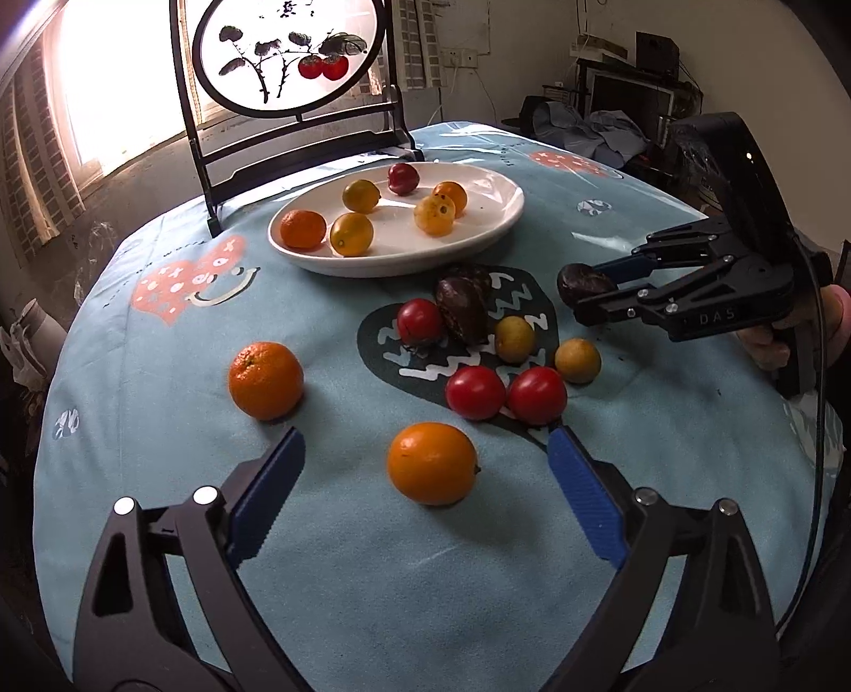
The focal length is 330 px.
Query: What distance separates the blue patterned cloth located at (160, 330) from the camera?
Result: It's roughly 9 inches from the lens.
Query: Tell me how far into the scene the tangerine located at (265, 379) sits, measured from the camera.
Result: I'd estimate 6 inches.
Query: So how far away from us is the orange located at (432, 463) in this picture?
Result: The camera is 5 inches from the orange located at (432, 463).
